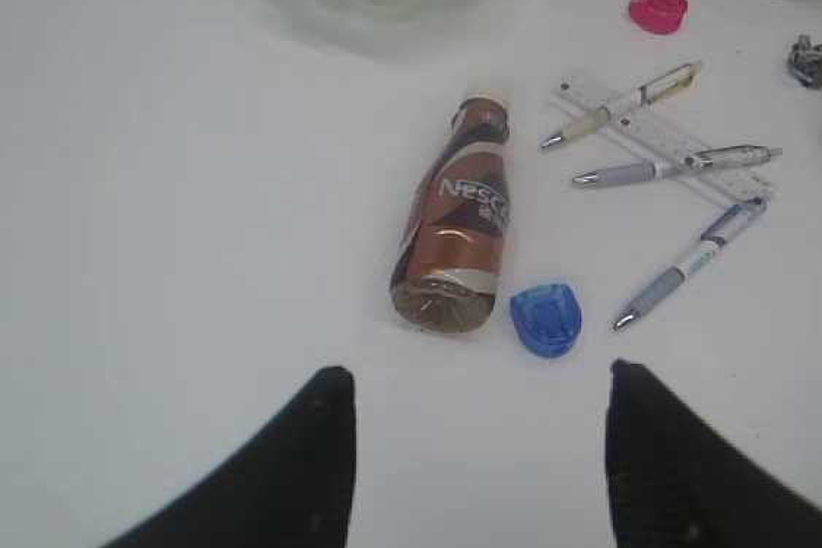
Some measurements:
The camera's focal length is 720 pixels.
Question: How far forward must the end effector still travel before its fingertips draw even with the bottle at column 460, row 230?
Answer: About 256 millimetres, forward only.

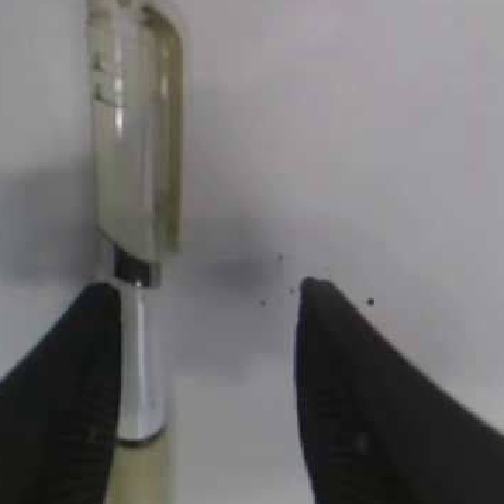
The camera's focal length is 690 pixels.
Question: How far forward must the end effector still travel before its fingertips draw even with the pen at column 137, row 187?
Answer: About 7 millimetres, forward only.

